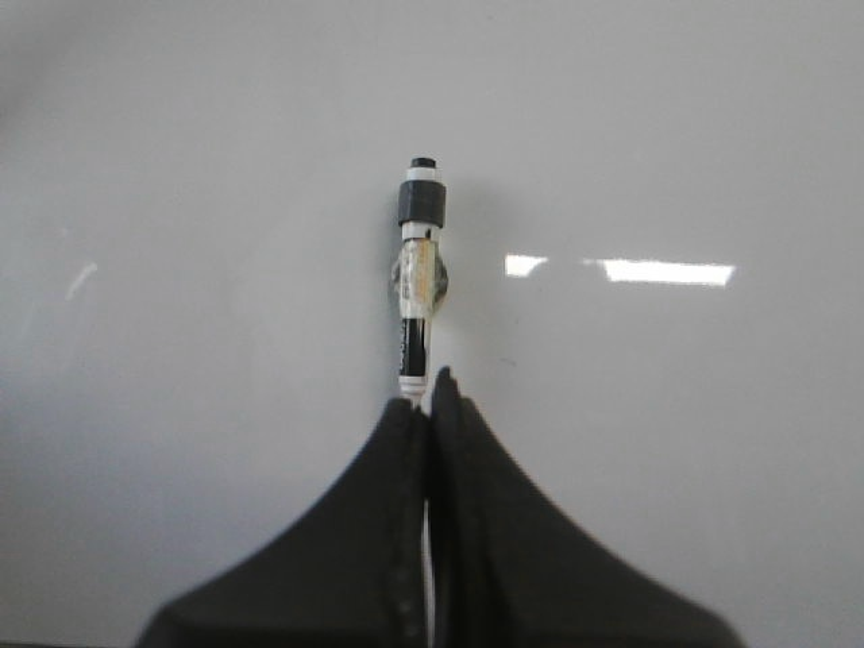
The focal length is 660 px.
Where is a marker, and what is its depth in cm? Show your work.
Position in the image: (421, 284)
Opposite edges: (421, 158), (421, 396)
Size in the image = 396 - 158 = 238 px
Real size: about 12.3 cm
Distance = focal length * real size / size in the image = 660 * 12.3 / 238 = 34.1 cm
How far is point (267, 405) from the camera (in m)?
0.367
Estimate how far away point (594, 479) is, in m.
0.351
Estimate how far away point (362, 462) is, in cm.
9.8
